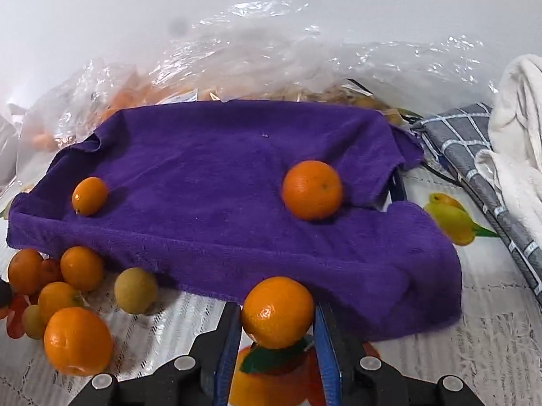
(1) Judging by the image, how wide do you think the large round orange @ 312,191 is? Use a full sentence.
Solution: To fit around the large round orange @ 312,191, the fingers should spread 4.1 cm.
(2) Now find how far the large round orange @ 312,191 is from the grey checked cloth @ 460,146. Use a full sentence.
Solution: The distance from the grey checked cloth @ 460,146 to the large round orange @ 312,191 is 17.2 cm.
